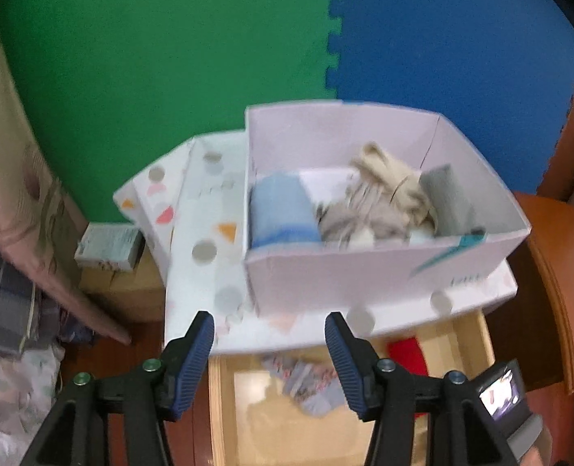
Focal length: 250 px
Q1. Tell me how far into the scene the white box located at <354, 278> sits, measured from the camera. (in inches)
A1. Looks like 7.8 in.

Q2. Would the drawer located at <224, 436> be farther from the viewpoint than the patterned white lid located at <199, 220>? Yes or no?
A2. no

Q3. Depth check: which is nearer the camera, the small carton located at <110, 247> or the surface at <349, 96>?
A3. The surface at <349, 96> is in front.

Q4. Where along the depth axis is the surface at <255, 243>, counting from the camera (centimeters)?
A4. Around 18.2 cm.

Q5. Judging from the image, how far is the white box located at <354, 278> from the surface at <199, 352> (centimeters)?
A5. About 14.2 cm, straight-line.

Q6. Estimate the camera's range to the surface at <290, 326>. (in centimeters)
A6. The camera is 24.3 cm from the surface at <290, 326>.

